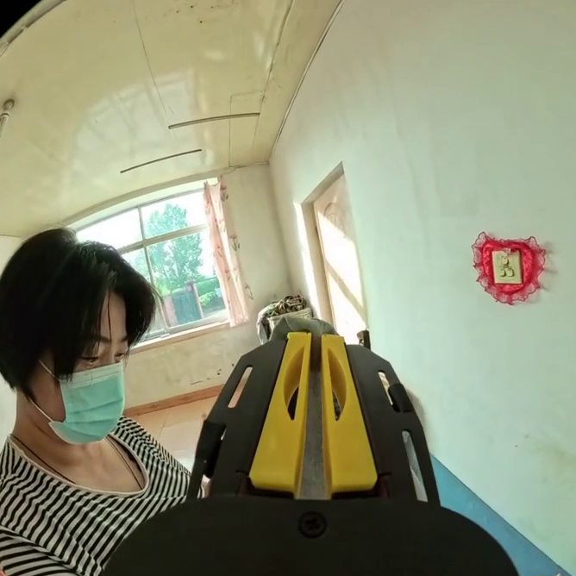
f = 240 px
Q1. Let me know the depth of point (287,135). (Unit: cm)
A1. Approximately 276.0cm.

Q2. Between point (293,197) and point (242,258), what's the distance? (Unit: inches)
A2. Approximately 51.4in.

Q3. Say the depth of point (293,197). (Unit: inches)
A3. Approximately 121.2in.

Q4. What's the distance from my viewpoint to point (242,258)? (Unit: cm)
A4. Approximately 388.1cm.

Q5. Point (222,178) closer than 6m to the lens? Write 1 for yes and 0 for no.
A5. 1

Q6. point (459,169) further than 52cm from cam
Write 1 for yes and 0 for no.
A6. 1

